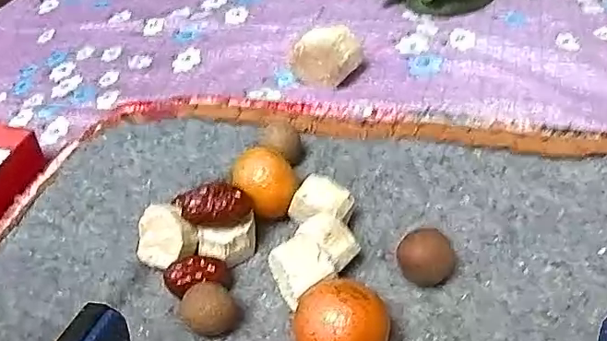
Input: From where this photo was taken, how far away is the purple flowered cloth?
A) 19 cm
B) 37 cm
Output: B)
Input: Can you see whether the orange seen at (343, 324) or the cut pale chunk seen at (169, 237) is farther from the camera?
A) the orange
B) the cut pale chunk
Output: B)
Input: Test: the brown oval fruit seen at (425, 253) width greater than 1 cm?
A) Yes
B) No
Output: A)
